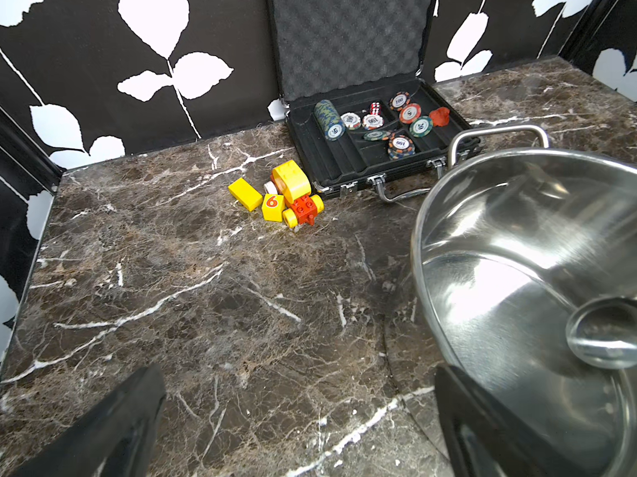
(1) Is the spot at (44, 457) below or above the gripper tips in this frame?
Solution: Below
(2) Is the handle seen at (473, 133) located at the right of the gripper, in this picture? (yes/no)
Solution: Yes
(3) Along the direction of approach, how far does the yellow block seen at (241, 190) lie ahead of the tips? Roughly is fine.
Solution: 374 millimeters
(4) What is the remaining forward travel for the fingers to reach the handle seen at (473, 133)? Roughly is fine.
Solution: 221 millimeters
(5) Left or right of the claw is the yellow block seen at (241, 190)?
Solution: Left
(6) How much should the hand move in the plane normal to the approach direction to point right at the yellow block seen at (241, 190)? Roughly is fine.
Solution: 92 millimeters left, 84 millimeters down
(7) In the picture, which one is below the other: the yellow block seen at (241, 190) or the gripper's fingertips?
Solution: The gripper's fingertips
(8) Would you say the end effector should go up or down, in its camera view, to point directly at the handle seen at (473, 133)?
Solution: Up
